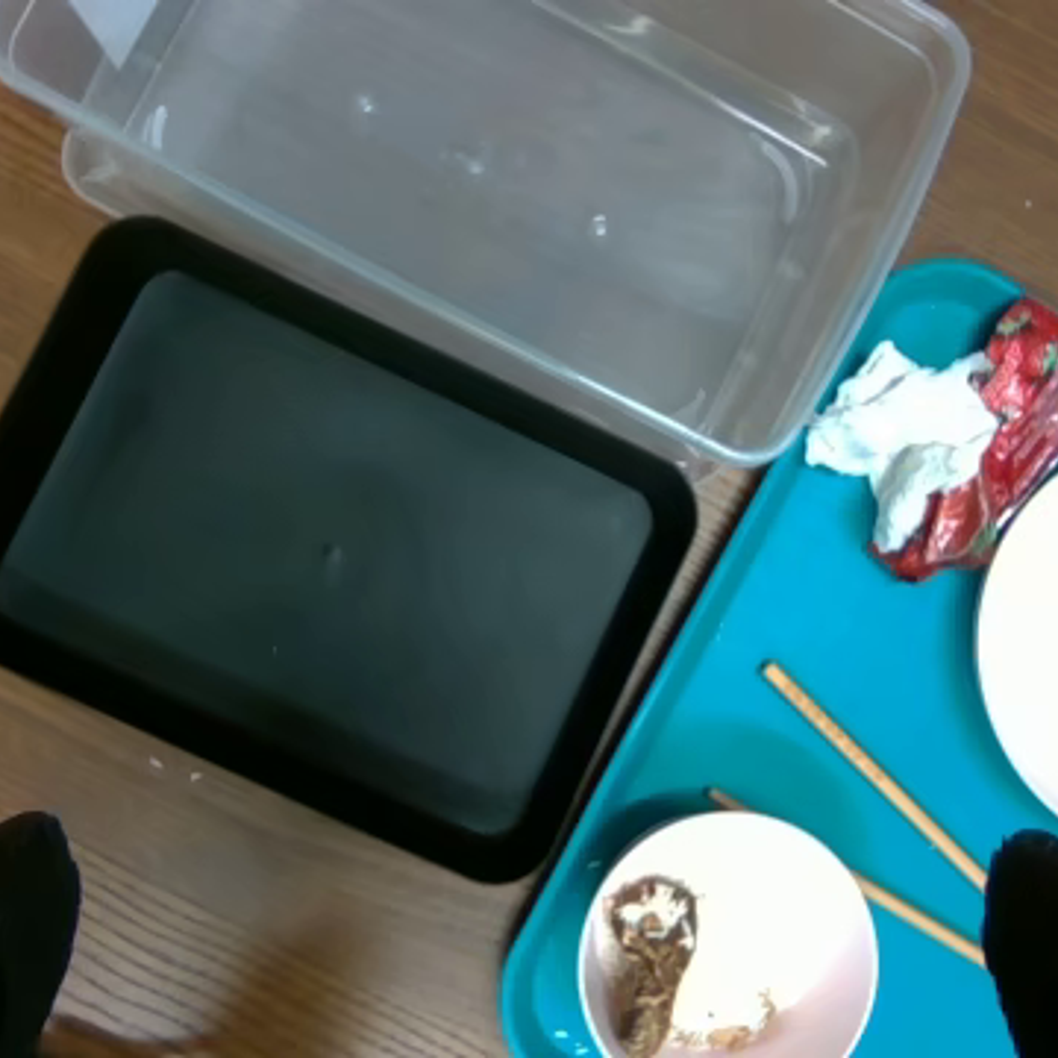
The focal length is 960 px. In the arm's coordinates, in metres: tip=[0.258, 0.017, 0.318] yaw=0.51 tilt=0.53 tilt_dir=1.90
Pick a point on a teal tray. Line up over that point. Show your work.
Teal tray: pixel (803, 603)
Going straight down, the gripper lands at: (451, 660)
Error right in the image ~ 0.159 m
Error up in the image ~ 0.026 m
Image right, in the arm's axes = (cos(yaw), sin(yaw)) = (cos(0.51), sin(0.51)) = (0.873, 0.488)
Image up, in the arm's axes = (-sin(yaw), cos(yaw)) = (-0.488, 0.873)
Move = error right * image right + error up * image up = 0.159 * (0.873, 0.488) + 0.026 * (-0.488, 0.873) = (0.126, 0.100) m
Target = tip + move = (0.258, 0.017) + (0.126, 0.100) = (0.384, 0.117) m
Length of the move = sqrt(0.126**2 + 0.100**2) = 0.161 m
Already lined up (within 0.02 m)? 0.161 >= 0.02, so no
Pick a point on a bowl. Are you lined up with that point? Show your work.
Bowl: pixel (783, 915)
Going straight down, the gripper lands at: (451, 660)
Error right in the image ~ 0.141 m
Error up in the image ~ -0.105 m
Image right, in the arm's axes = (cos(yaw), sin(yaw)) = (cos(0.51), sin(0.51)) = (0.873, 0.488)
Image up, in the arm's axes = (-sin(yaw), cos(yaw)) = (-0.488, 0.873)
Move = error right * image right + error up * image up = 0.141 * (0.873, 0.488) + (-0.105) * (-0.488, 0.873) = (0.174, -0.023) m
Target = tip + move = (0.258, 0.017) + (0.174, -0.023) = (0.432, -0.006) m
Length of the move = sqrt(0.174**2 + (-0.023)**2) = 0.176 m
Lined up (within 0.02 m)? 0.176 >= 0.02, so no
